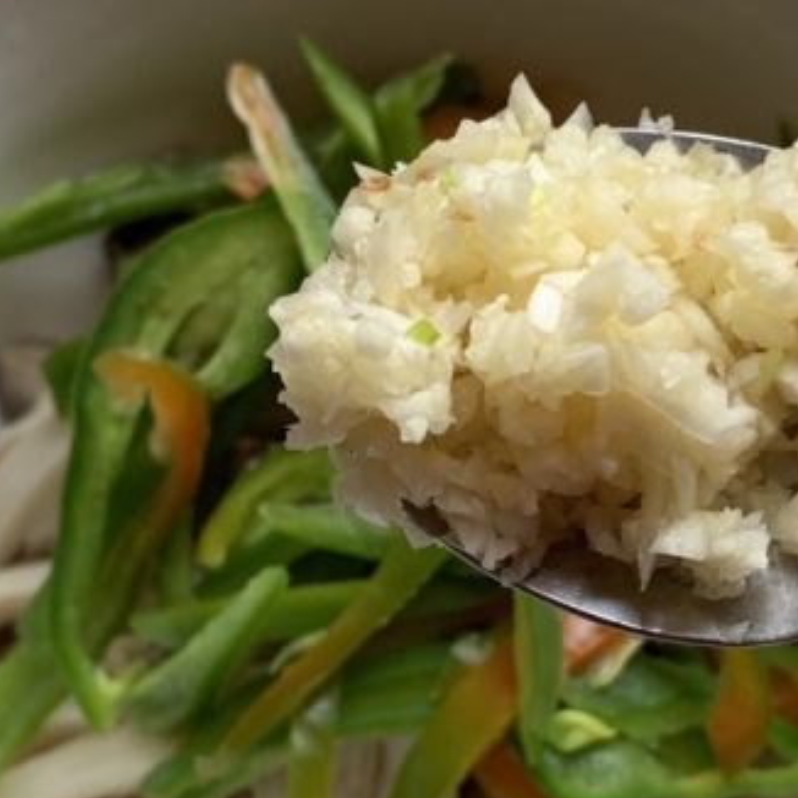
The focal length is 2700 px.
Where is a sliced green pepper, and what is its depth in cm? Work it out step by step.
Position in the image: (113, 424)
Endpoints: (64, 674), (231, 209)
Size in the image = sqrt((231 - 64)^2 + (674 - 209)^2) = 494 px
True size: about 5.6 cm
Depth = focal length * true size / size in the image = 2700 * 5.6 / 494 = 30.6 cm
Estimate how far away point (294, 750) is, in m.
0.297
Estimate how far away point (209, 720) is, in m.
0.303
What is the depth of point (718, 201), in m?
0.244
